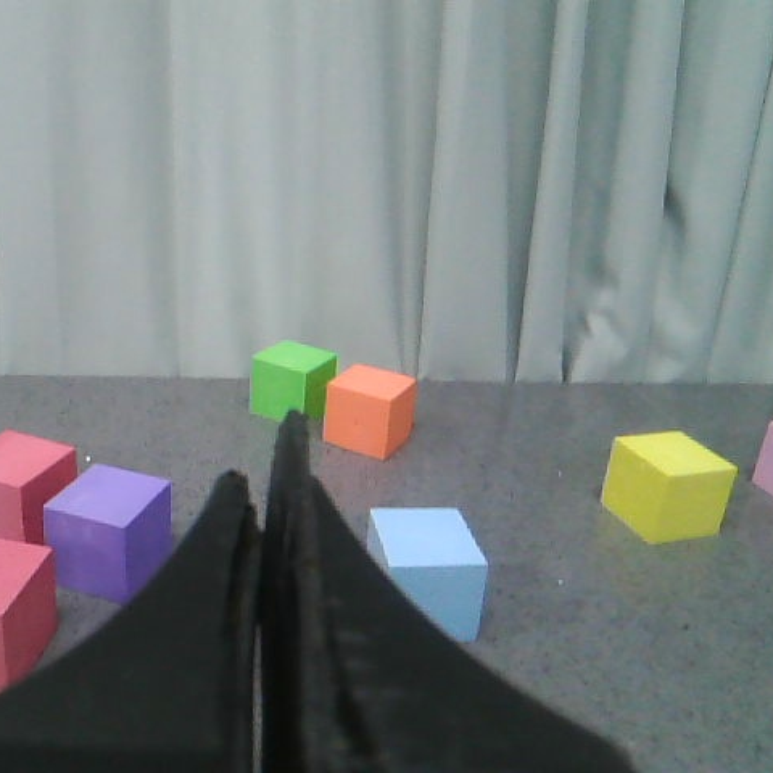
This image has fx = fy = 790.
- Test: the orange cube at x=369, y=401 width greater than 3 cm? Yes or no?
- yes
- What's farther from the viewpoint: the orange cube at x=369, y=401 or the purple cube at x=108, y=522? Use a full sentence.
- Of the pair the orange cube at x=369, y=401 and the purple cube at x=108, y=522, the one farther out is the orange cube.
